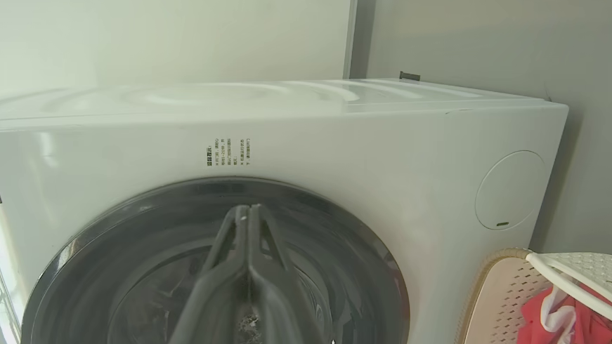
Q: In terms of depth, which comes first from the camera: point (365, 342) or point (444, 8)?
A: I'd say point (365, 342).
Q: Could you estimate how far point (574, 194) is from the camera?
A: It's roughly 51.4 centimetres from the lens.
Q: how far away is point (194, 108) from the camera in this shot
A: 41.5 centimetres from the camera.
Q: distance from camera to point (126, 317)?
A: Roughly 41.2 centimetres.
